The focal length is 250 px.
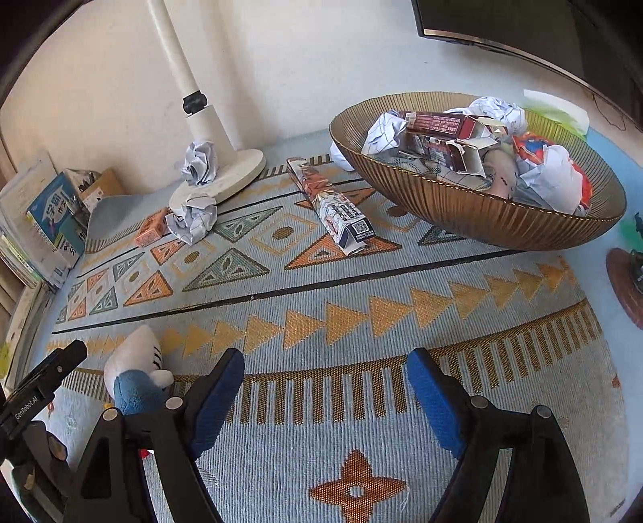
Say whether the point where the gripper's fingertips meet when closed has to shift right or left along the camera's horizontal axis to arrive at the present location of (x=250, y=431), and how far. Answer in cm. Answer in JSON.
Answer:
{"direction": "left", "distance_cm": 4.2}

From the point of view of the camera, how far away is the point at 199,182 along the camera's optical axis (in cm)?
29.1

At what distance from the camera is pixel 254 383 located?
13.3 cm

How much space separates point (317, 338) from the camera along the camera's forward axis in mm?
143

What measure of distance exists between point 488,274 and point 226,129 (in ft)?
1.408

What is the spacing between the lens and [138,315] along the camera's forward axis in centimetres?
19.3

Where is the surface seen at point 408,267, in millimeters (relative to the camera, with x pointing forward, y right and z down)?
(160, 57, -12)

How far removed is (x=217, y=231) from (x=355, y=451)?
234mm

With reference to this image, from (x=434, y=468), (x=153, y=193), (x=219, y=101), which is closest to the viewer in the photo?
(x=434, y=468)

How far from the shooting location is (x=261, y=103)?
1.026 ft

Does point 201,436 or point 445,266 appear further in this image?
point 445,266

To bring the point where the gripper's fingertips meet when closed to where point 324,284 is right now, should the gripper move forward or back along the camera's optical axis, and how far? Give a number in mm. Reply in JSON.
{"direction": "forward", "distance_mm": 38}

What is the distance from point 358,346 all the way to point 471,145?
0.416 ft

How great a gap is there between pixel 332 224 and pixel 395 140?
0.081 metres

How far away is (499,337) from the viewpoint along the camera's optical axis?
0.115 m

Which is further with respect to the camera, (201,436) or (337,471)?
(337,471)

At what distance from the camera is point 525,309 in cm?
11.9

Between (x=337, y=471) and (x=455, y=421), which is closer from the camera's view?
(x=455, y=421)

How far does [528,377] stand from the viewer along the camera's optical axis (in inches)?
3.75

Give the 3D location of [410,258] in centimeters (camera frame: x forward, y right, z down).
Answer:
(16.4, 6.0, -1.9)

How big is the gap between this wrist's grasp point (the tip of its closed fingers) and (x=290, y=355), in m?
0.024

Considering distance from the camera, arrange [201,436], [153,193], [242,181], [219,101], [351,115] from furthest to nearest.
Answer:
[153,193] → [219,101] → [242,181] → [351,115] → [201,436]

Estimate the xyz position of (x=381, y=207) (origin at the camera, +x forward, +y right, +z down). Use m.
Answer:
(0.205, 0.050, -0.068)

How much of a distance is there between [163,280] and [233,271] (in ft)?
0.299

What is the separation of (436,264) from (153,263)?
29.0 cm

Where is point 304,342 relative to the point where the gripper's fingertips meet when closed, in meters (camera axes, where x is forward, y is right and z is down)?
(0.014, -0.013, -0.003)

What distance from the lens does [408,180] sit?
105mm
